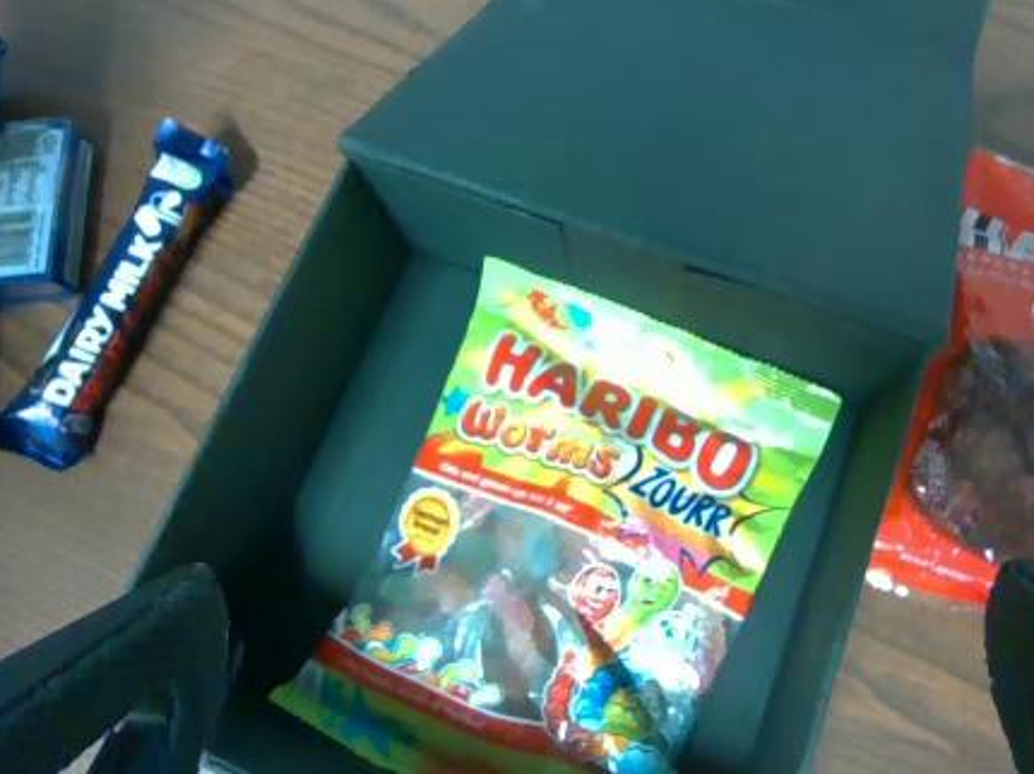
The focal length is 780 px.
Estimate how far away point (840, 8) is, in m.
0.348
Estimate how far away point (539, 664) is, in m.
0.260
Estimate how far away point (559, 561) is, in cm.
27.0
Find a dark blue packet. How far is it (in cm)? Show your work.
Position in the image: (49, 426)
Endpoints: (28, 455), (212, 139)
Span in the image = sqrt((212 - 28)^2 + (455 - 139)^2) = 366 px
True span: about 14.6 cm
Depth = focal length * true span / span in the image = 780 * 14.6 / 366 = 31.1 cm
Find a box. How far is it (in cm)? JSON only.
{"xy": [679, 133], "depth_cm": 28.1}
